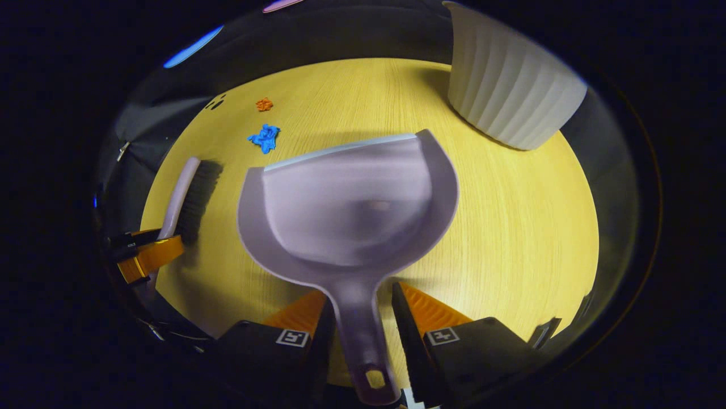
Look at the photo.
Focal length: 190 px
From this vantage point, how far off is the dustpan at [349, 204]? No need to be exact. About 16 centimetres
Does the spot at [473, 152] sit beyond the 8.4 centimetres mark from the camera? Yes
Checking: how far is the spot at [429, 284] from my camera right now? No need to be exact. About 14 centimetres
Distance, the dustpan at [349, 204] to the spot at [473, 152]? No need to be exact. About 16 centimetres
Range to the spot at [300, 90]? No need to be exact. About 26 centimetres
